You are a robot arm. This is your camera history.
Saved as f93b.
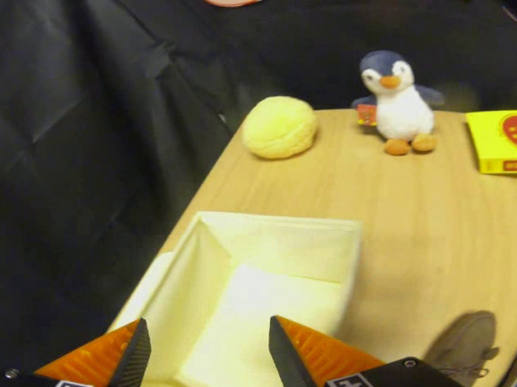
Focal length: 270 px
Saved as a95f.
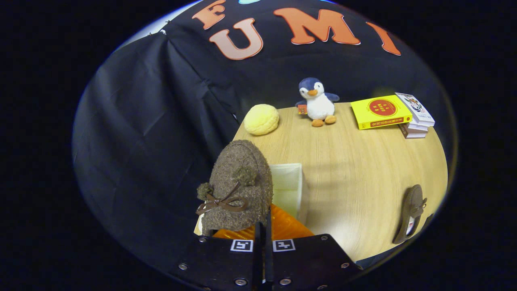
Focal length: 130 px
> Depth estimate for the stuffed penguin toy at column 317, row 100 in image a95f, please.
47.4 centimeters.
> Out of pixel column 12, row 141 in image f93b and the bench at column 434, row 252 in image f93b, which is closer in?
The bench at column 434, row 252 in image f93b.
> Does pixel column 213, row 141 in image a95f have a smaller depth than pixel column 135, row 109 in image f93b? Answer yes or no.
No.
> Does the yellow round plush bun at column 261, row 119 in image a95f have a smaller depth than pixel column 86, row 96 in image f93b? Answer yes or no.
Yes.
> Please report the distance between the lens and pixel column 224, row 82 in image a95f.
82.5 centimeters.
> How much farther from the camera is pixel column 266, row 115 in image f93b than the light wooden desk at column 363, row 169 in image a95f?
19.6 centimeters.
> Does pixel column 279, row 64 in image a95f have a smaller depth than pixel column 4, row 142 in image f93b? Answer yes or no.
No.
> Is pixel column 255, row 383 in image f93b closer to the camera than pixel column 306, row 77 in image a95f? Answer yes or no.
Yes.
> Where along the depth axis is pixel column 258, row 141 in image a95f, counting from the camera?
61.7 centimeters.
